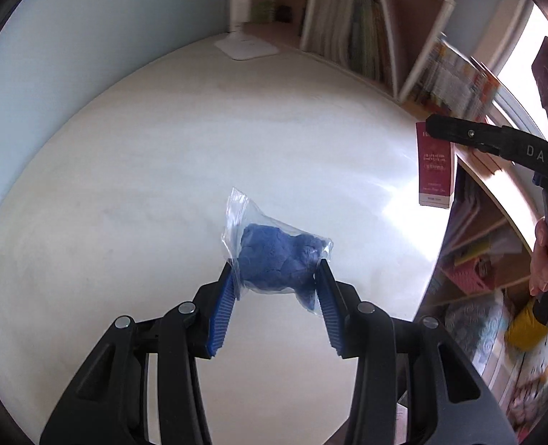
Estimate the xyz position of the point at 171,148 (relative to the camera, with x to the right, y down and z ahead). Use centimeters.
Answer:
(-13.4, -9.6, 25.7)

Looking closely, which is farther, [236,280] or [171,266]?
[171,266]

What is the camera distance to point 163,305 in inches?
7.10

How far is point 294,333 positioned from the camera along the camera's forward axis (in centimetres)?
18.5

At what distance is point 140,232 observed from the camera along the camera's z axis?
0.206 m

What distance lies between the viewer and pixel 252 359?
0.171 metres

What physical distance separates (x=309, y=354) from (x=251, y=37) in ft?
2.153

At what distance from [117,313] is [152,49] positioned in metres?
0.557

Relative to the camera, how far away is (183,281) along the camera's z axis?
0.193 meters

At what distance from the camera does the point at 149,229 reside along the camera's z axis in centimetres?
20.9

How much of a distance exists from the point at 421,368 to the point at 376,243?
0.198m

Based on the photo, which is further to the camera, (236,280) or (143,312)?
(143,312)

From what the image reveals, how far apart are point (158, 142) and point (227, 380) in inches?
11.50

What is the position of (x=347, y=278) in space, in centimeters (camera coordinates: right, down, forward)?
(7.4, 5.7, 21.2)

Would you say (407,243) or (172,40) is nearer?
(407,243)

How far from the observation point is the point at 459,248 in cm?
53.4

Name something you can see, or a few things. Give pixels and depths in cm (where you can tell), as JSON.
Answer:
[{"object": "white table", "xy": [204, 152], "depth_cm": 25.8}, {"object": "red carton", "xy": [435, 166]}]

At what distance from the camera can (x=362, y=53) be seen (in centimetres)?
37.8
